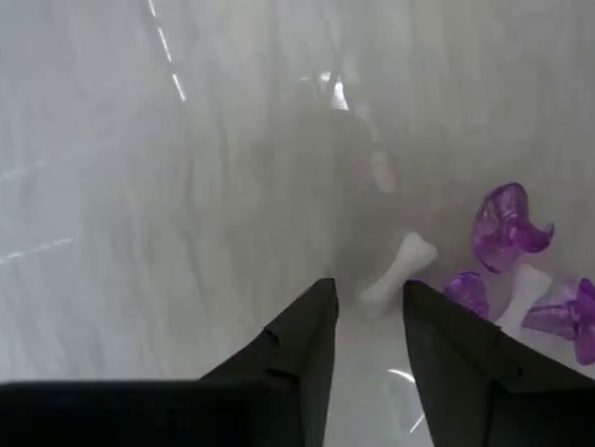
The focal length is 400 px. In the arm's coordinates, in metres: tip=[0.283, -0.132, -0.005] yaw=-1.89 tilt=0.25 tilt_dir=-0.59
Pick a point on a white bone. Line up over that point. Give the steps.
White bone: pixel (398, 270)
Where the gripper would land: (370, 297)
Gap right in the picture ≈ 0.007 m
Gap up in the picture ≈ 0.008 m
Picture right, in the arm's axes = (cos(yaw), sin(yaw)) = (cos(-1.89), sin(-1.89)) = (-0.314, -0.949)
Picture up, in the arm's axes = (-sin(yaw), cos(yaw)) = (0.949, -0.314)
Move = gap right × picture right + gap up × picture up = 0.007 × (-0.314, -0.949) + 0.008 × (0.949, -0.314) = (0.005, -0.009) m
New position = tip + move = (0.283, -0.132) + (0.005, -0.009) = (0.288, -0.141) m
Length of the move = √(0.005² + (-0.009)²) = 0.010 m
Lined up already (within 0.02 m)? 0.010 < 0.02, so yes
